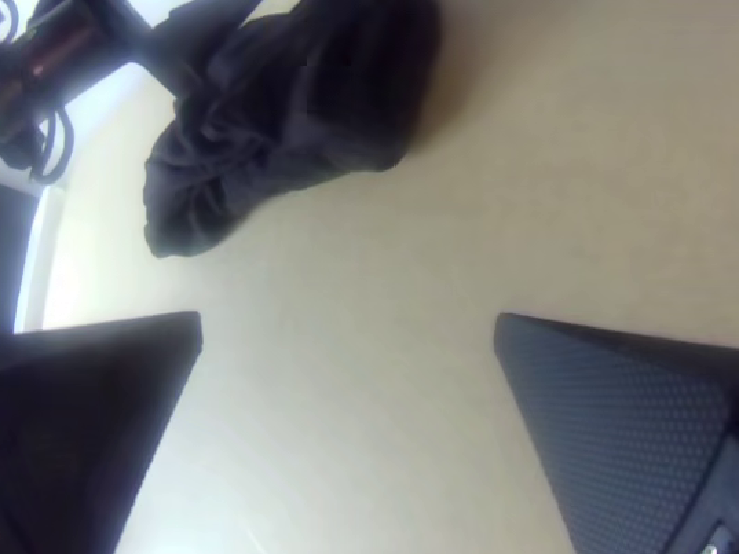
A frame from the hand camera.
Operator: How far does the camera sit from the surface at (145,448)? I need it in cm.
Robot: It's roughly 8.4 cm from the lens.
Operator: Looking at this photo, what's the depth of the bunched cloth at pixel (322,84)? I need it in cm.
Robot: 25.1 cm, roughly.
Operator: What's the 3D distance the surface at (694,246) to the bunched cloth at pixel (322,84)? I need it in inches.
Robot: 8.3 in
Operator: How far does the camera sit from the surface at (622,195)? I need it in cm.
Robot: I'd estimate 18.9 cm.
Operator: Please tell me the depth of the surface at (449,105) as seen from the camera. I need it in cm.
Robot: It's about 25.9 cm away.
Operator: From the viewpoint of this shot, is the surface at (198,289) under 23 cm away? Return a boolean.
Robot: false
